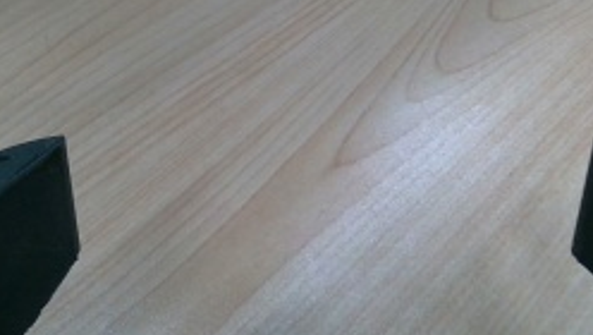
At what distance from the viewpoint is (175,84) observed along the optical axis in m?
0.17

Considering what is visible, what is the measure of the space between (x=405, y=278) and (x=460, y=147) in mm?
42

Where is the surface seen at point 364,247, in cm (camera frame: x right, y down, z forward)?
(1.6, 1.9, 12.9)

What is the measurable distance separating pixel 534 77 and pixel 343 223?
0.245 feet

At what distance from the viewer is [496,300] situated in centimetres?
11.7

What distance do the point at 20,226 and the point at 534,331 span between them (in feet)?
0.33

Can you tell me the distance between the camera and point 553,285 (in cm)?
11.8

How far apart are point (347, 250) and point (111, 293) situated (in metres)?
0.06

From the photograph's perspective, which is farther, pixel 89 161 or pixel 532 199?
pixel 89 161

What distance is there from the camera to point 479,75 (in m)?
0.16

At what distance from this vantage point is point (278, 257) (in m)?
0.13

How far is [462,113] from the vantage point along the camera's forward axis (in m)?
0.15

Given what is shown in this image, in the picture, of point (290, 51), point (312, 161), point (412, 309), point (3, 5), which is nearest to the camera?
point (412, 309)

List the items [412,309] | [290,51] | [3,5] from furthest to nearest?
1. [3,5]
2. [290,51]
3. [412,309]

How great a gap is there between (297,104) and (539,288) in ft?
0.27

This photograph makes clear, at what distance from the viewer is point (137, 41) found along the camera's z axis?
0.19 metres

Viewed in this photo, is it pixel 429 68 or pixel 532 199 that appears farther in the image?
pixel 429 68

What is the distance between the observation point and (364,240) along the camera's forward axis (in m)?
0.13

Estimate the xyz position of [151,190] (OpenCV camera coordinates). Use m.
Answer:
(-0.041, 0.006, 0.148)

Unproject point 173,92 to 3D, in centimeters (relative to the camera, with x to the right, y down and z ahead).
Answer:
(-4.2, -2.5, 17.2)

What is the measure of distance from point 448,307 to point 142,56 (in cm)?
13.3

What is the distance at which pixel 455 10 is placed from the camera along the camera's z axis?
17.8 cm

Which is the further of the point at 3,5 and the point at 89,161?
the point at 3,5
